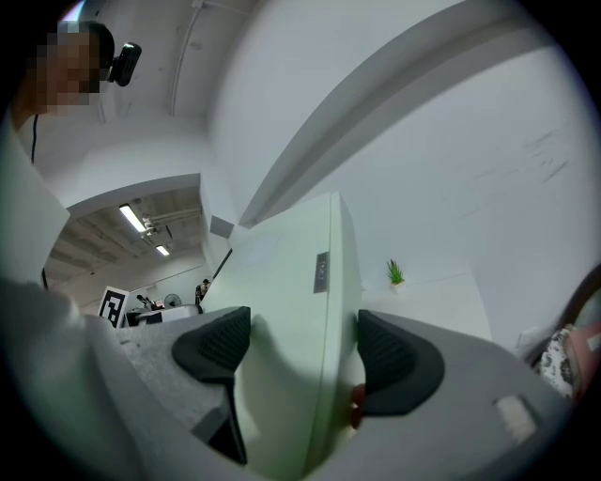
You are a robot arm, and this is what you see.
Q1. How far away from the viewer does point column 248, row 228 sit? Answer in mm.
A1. 1239 millimeters

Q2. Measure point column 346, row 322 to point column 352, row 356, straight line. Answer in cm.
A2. 2.3 centimeters

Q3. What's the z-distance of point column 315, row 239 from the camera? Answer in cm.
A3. 12.1 centimeters

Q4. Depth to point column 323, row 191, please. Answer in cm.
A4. 68.5 centimeters

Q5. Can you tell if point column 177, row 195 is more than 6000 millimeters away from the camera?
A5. No

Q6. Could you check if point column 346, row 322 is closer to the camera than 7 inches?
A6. Yes

